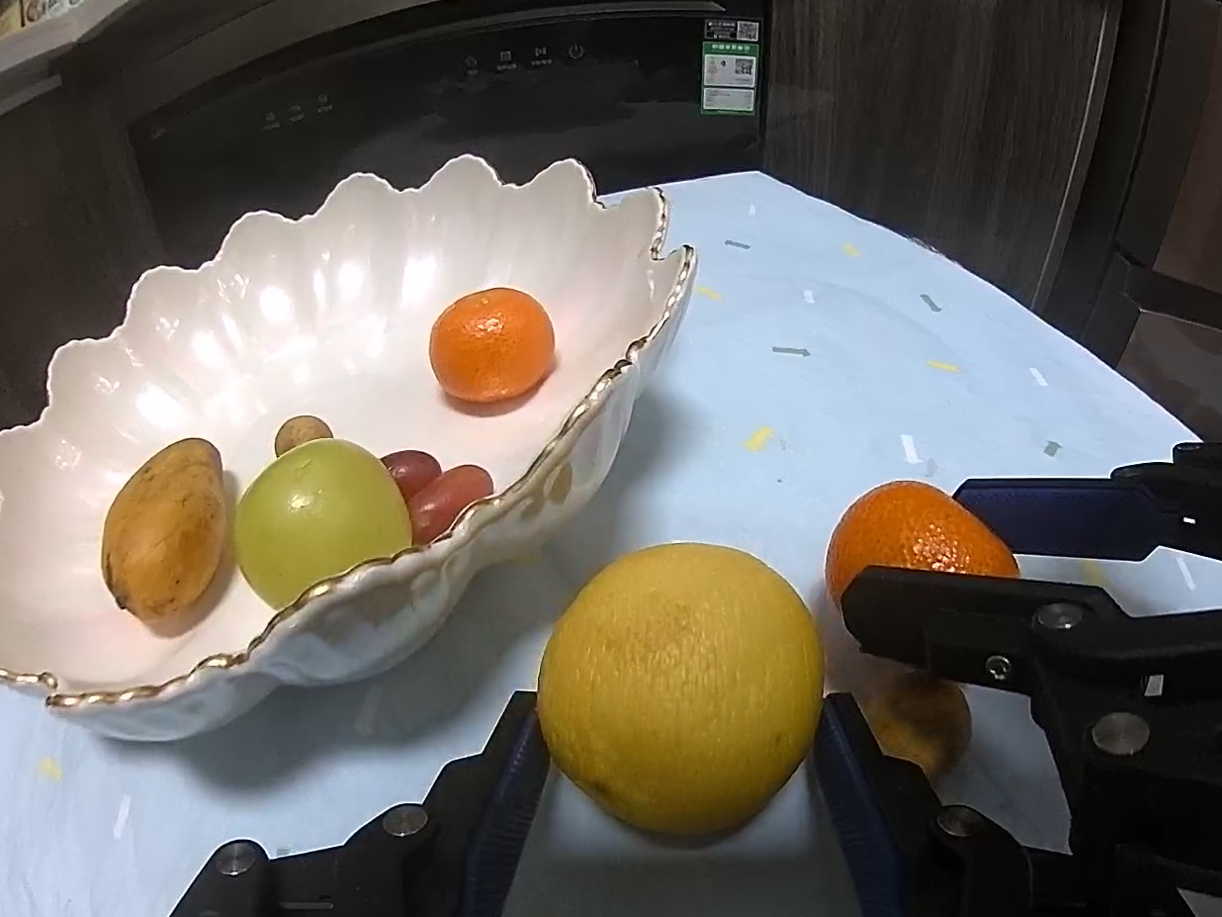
(1) Looking at the picture, what's the actual width of the large yellow citrus fruit at <685, 665>?
[A] 38.5 cm [B] 19.3 cm [C] 4.8 cm [D] 9.7 cm
Solution: C
(2) In this picture, how far from the camera is the green round fruit at <328, 508>?
[A] 19.8 cm [B] 12.3 cm
Solution: B
